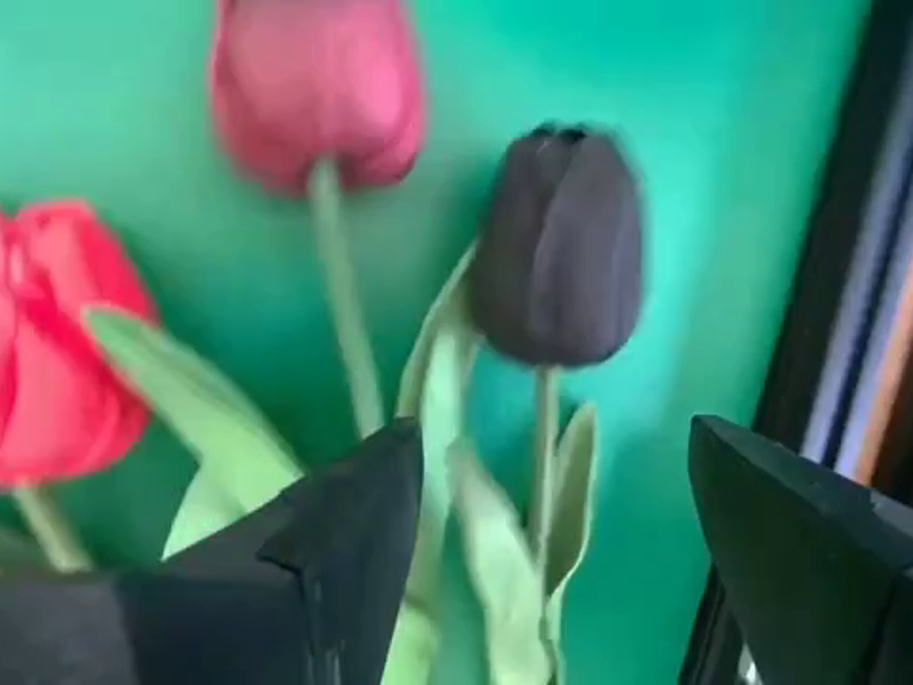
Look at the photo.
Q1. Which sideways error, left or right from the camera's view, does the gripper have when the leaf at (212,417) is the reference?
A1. right

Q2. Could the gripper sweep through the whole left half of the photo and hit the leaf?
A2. yes

